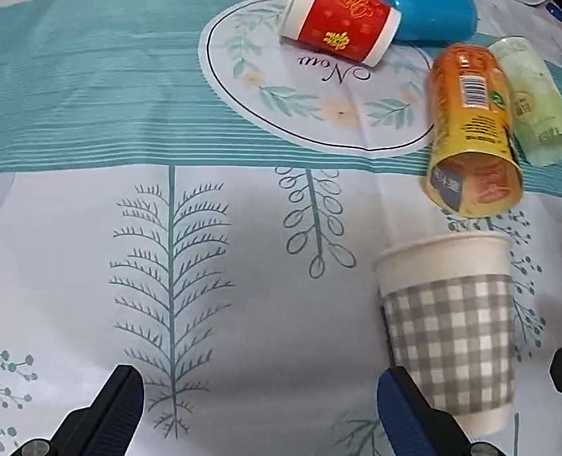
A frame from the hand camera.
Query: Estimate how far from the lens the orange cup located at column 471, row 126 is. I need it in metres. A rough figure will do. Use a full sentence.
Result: The orange cup located at column 471, row 126 has a depth from the camera of 0.21 metres.
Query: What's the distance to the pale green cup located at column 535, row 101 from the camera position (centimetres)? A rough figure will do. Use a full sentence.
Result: The depth of the pale green cup located at column 535, row 101 is 26 centimetres.
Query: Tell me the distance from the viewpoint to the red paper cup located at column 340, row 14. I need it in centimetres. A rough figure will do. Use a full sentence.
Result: From the lens, the red paper cup located at column 340, row 14 is about 25 centimetres away.
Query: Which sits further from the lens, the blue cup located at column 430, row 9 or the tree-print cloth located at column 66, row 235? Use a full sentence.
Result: Between the blue cup located at column 430, row 9 and the tree-print cloth located at column 66, row 235, the one that lies farther from the camera is the blue cup.
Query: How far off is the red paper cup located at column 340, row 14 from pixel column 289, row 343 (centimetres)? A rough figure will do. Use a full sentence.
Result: The direct distance between pixel column 289, row 343 and the red paper cup located at column 340, row 14 works out to 22 centimetres.
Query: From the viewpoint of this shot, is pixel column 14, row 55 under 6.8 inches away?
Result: no
